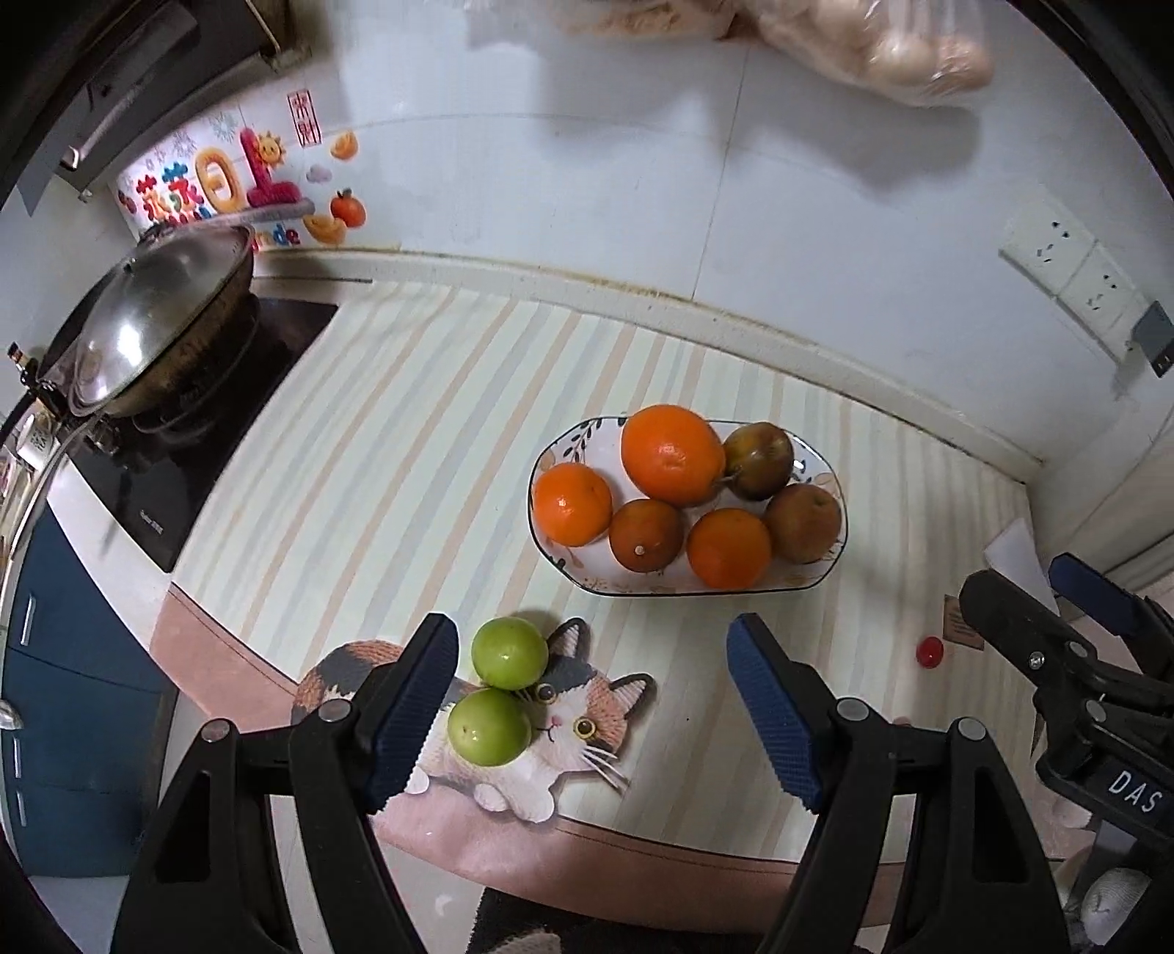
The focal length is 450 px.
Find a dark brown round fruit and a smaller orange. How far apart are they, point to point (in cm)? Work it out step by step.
Dark brown round fruit: pixel (646, 534), depth ≈ 30.9 cm
Smaller orange: pixel (572, 498), depth ≈ 31.6 cm
Gap in the image plane ≈ 5.7 cm
Depth gap = 31.6 - 30.9 = 0.7 cm
Straight-line distance = √(gap in the image plane² + depth gap²) = √(5.7² + 0.7²) = 5.7 cm
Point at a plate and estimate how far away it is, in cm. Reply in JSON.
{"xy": [593, 442], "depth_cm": 39.0}
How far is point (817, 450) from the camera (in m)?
0.419
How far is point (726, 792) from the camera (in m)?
0.280
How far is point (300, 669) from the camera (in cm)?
30.6
